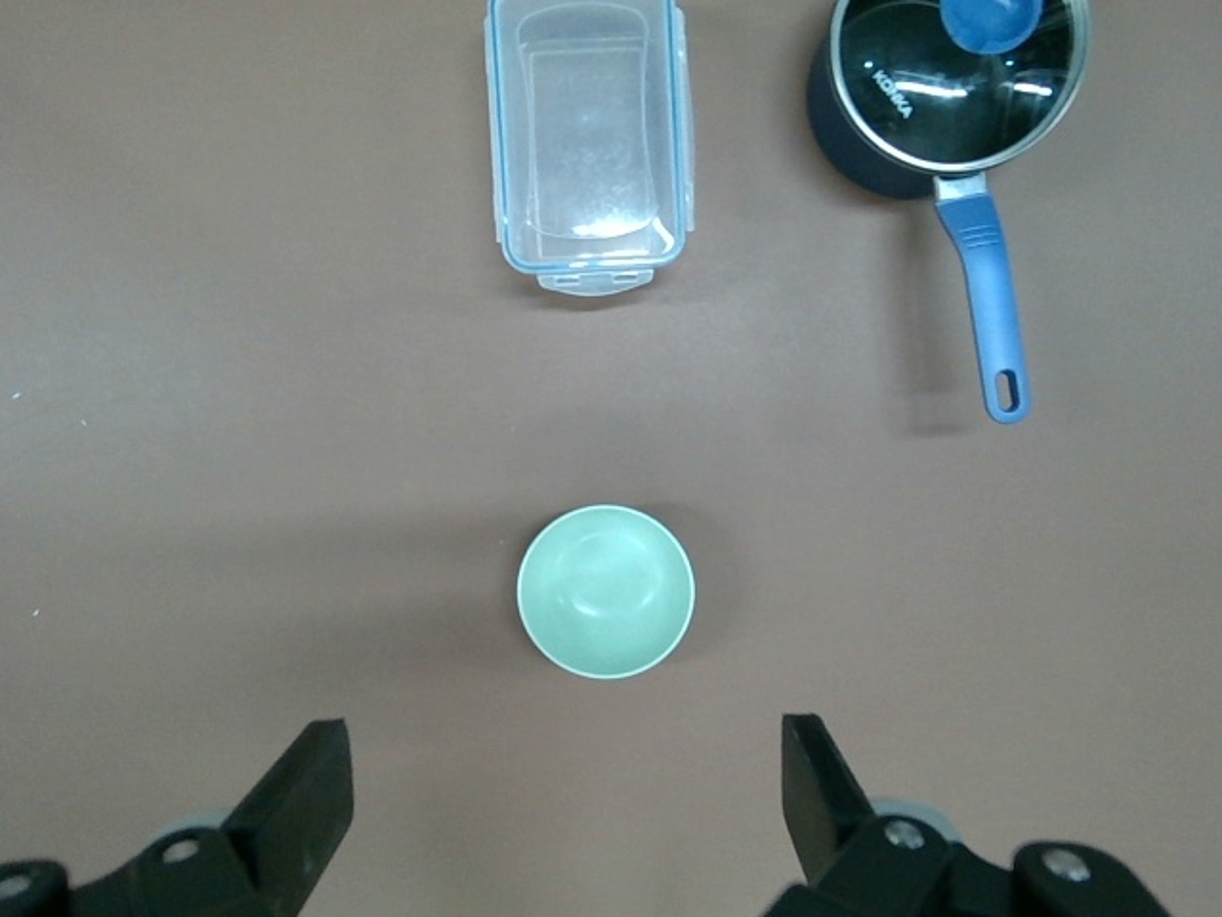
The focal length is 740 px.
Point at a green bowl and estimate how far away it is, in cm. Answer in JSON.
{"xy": [604, 577], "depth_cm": 60.8}
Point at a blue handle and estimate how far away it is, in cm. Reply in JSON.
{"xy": [969, 218], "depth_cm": 50.5}
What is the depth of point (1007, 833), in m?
0.627
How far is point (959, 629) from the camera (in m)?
0.613
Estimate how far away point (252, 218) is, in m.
0.591
